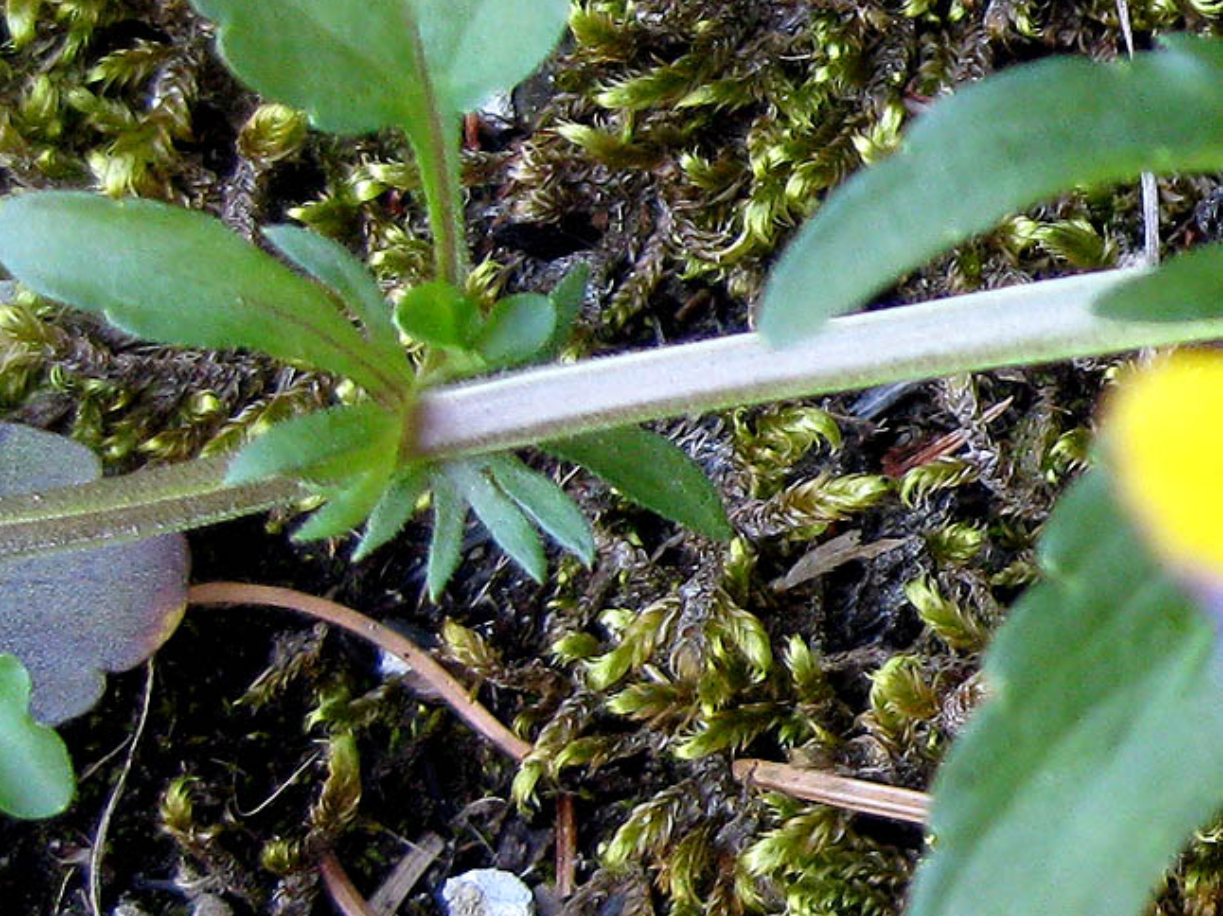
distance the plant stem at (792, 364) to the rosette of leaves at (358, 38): 0.02 metres.
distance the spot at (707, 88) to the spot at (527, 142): 0.01 metres.
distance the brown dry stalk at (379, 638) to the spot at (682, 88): 0.03 metres.
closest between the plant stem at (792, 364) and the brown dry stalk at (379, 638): The plant stem.
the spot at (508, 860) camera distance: 0.13 metres.
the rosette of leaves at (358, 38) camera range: 0.11 metres.
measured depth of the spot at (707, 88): 0.13 metres.
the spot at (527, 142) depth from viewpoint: 0.13 metres.
